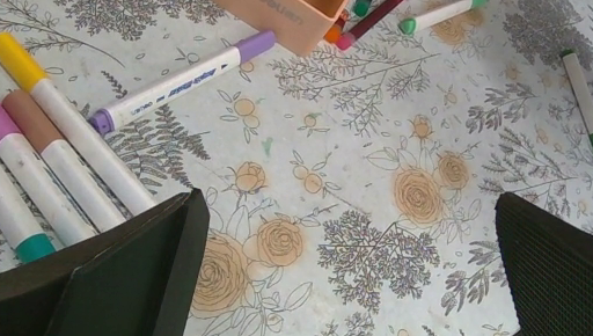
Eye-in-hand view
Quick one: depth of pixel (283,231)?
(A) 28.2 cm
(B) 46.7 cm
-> A
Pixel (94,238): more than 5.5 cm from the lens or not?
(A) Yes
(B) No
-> A
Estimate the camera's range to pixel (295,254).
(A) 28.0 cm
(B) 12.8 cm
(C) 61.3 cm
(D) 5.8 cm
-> A
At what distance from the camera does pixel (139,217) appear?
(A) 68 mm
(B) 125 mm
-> B
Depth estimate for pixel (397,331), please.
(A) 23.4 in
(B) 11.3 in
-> B
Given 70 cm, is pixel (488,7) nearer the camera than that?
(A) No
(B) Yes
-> B
